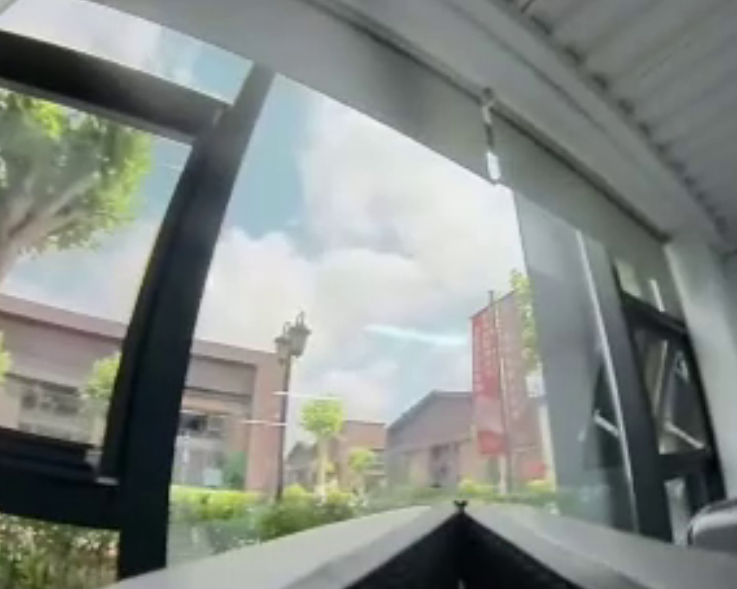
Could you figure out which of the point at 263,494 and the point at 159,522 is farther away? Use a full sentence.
For the point at 263,494 versus the point at 159,522, the deeper object is the point at 263,494.
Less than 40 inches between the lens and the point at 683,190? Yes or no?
no
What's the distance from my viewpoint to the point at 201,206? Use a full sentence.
The distance between the lens and the point at 201,206 is 30.5 inches.
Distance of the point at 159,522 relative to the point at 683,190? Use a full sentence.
The vector from the point at 683,190 to the point at 159,522 has a length of 111.1 inches.
